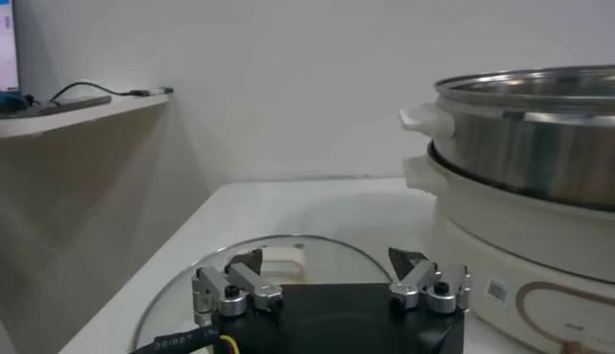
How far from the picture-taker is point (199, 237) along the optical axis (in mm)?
514

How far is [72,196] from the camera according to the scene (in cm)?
80.7

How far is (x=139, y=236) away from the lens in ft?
2.716

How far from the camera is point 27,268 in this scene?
918 millimetres

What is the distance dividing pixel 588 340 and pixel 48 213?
1.088 m

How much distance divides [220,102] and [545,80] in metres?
0.567

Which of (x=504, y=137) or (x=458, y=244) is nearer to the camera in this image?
(x=504, y=137)

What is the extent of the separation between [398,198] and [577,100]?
0.404 meters

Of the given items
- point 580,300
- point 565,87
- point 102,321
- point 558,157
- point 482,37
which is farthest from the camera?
point 482,37

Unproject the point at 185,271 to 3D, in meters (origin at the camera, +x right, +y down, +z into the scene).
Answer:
(-0.170, 0.125, 0.430)

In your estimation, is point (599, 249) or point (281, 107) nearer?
point (599, 249)

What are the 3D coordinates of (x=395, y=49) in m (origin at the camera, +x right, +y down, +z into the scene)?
(0.162, -0.248, 0.598)

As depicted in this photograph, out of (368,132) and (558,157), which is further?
(368,132)

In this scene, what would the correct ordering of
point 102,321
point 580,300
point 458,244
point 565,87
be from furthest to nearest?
1. point 565,87
2. point 102,321
3. point 458,244
4. point 580,300

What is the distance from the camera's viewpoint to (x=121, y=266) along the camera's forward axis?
0.874 m

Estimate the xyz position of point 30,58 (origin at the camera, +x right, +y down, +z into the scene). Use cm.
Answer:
(-62.0, -26.9, 69.3)

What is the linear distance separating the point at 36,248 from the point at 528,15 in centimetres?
129.9

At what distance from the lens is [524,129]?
22.0cm

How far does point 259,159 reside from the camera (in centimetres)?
71.3

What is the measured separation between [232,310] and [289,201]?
0.456 meters

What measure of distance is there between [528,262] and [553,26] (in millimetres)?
516

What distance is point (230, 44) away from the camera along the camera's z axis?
633 mm

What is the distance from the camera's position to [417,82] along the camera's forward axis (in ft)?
2.016
